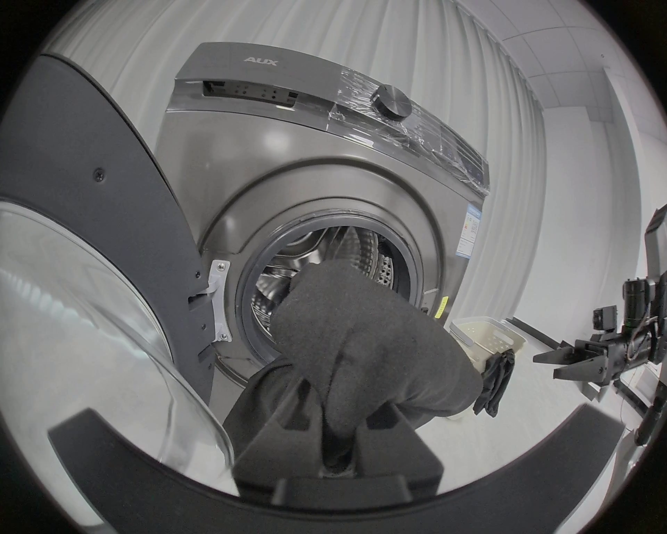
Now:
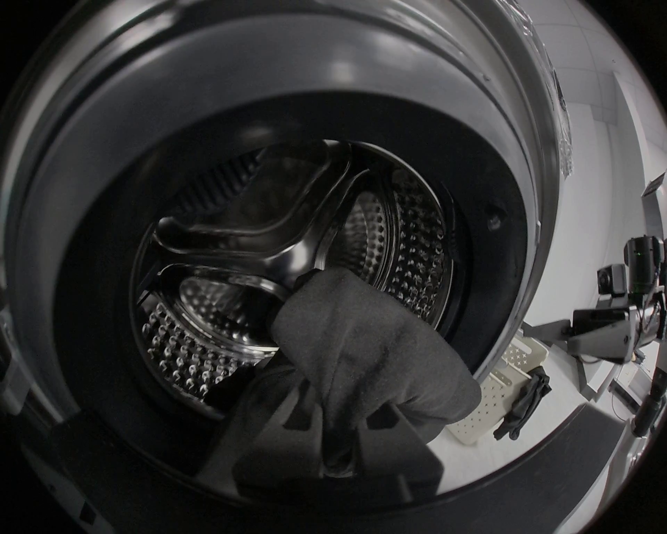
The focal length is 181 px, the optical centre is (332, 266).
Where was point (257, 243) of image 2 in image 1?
[290, 249]
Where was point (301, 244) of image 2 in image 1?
[316, 249]
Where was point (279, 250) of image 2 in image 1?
[303, 252]
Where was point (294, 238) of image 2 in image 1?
[312, 246]
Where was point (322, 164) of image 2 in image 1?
hidden
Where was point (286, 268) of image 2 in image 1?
[307, 263]
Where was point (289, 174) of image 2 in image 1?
hidden
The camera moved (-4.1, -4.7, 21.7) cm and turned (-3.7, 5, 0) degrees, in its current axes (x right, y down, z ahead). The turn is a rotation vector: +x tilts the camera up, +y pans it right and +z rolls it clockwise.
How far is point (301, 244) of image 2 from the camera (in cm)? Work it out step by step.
Match in image 1: (316, 249)
Lens distortion: small
Corrected for the turn = (316, 249) rotated by (3.7, -5, 0) degrees = (300, 237)
Shift in y = 237 - 244 = -7 px, too small to triangulate
Depth: about 30.8 cm
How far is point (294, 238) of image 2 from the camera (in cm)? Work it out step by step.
Match in image 1: (312, 246)
Lens distortion: small
Corrected for the turn = (312, 246) rotated by (3.7, -5, 0) degrees = (296, 234)
Shift in y = 234 - 238 = -4 px, too small to triangulate
Depth: about 30.1 cm
